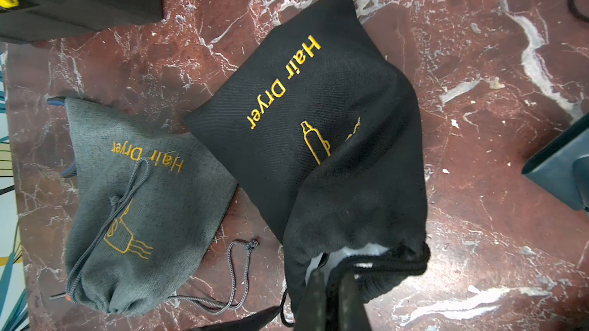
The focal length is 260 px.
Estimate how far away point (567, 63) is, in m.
0.197
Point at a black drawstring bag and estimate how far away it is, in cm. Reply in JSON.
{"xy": [307, 124], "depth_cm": 21.2}
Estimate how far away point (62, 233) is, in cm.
43.5
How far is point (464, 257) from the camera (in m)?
0.229
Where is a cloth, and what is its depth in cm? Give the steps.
Position in the image: (155, 186)
Opposite edges: (150, 129), (150, 309)
Size in pixels = 309 − 129 = 180 px
Real size ≈ 18.7 cm
Depth = focal length × real size / size in pixels = 260 × 18.7 / 180 = 27.0 cm
